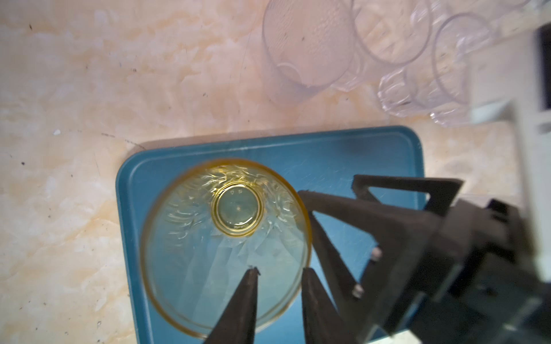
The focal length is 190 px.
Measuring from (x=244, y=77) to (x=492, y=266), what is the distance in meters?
0.249

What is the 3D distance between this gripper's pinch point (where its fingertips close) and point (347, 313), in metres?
0.038

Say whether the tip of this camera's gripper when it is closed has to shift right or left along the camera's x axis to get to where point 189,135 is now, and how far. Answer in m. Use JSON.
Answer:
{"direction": "left", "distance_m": 0.105}

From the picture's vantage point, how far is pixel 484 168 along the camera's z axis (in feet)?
1.021

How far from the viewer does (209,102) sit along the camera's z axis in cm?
23.2

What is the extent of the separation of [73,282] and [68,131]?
154 mm

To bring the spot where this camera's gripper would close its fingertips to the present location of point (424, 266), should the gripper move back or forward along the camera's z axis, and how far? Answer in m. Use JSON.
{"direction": "back", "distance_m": 0.024}

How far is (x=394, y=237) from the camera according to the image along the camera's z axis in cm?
7.9

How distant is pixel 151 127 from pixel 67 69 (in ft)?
0.318

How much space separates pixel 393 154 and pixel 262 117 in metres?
0.189

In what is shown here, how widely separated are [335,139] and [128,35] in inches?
10.46

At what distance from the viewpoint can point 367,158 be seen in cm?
26.8

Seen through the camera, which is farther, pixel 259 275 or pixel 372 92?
pixel 372 92

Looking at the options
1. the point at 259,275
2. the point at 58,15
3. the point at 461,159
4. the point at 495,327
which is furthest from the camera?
the point at 461,159

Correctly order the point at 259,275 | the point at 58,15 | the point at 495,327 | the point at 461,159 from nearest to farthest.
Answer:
the point at 495,327, the point at 259,275, the point at 58,15, the point at 461,159

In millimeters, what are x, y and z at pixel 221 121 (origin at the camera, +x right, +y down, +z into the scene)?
(-69, -56, 235)

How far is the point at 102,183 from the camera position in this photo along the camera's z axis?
21.3 cm

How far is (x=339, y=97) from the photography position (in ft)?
0.860

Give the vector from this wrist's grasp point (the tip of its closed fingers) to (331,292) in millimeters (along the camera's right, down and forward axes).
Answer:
(29, 14, 12)

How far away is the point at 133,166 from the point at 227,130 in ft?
0.355

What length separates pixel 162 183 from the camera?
221mm

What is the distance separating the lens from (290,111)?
251 millimetres

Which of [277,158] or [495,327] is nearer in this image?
[495,327]

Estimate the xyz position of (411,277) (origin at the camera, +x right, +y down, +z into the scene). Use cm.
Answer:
(5.1, 3.9, 7.4)

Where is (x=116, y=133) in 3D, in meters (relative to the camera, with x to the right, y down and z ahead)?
(-0.180, -0.038, 0.215)

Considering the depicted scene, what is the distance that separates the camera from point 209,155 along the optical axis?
22.9 cm
